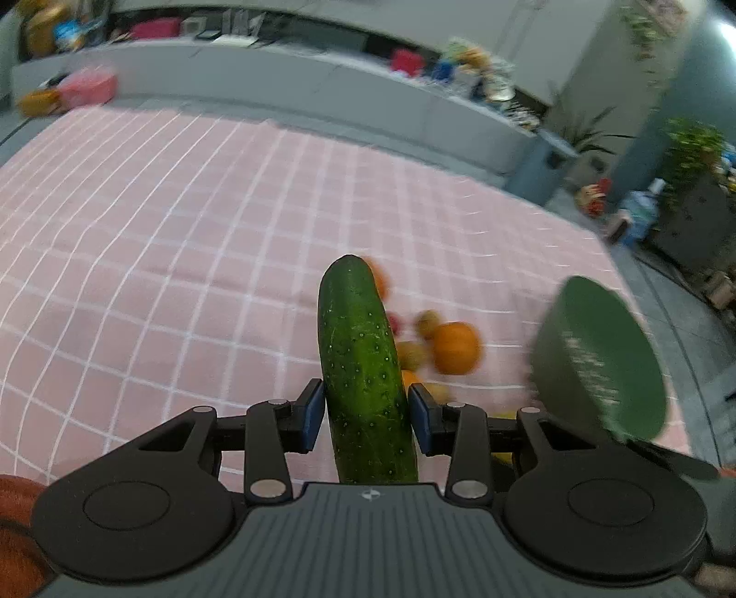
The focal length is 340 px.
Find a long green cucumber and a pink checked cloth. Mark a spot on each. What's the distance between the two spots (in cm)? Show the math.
Long green cucumber: at (361, 364), depth ≈ 13.6 cm
Pink checked cloth: at (184, 258), depth ≈ 28.2 cm
Offset in the image plane ≈ 18.1 cm
Depth offset = 28.2 − 13.6 = 14.6 cm
Distance = √(offset in the image plane² + depth offset²) = √(18.1² + 14.6²) = 23.3 cm
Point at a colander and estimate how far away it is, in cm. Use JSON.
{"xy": [598, 359], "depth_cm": 35.8}
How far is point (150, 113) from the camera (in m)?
0.421
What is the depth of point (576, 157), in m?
1.255
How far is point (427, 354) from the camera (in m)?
0.301
